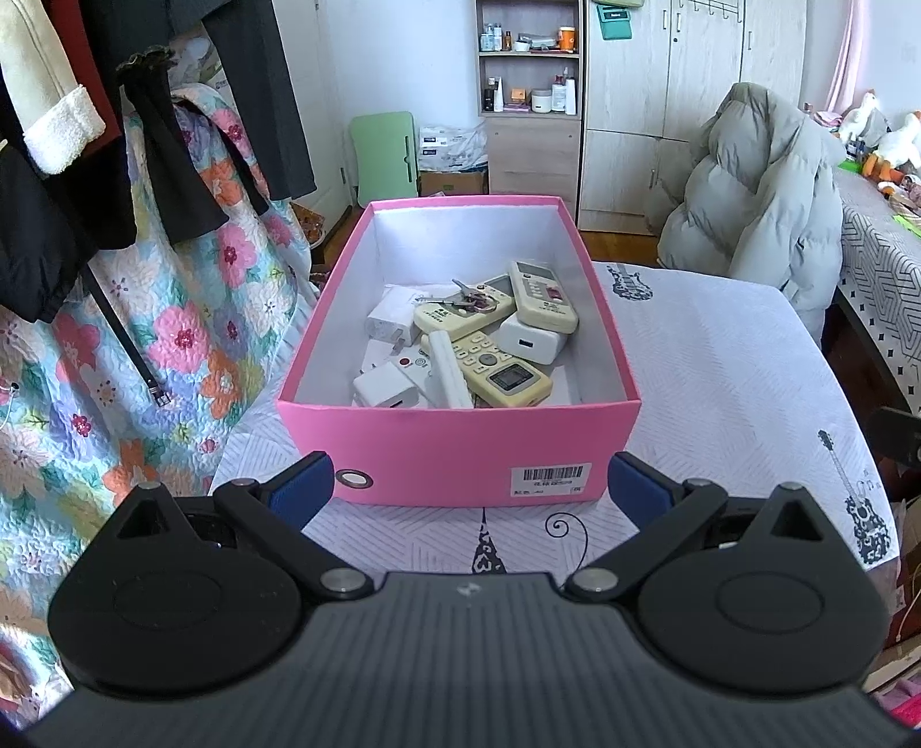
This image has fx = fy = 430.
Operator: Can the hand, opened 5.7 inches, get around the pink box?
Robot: no
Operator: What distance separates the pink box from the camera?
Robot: 9.6 inches
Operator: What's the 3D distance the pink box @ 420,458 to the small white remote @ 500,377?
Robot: 5.2 inches
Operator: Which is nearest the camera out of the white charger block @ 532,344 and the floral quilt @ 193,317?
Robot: the white charger block
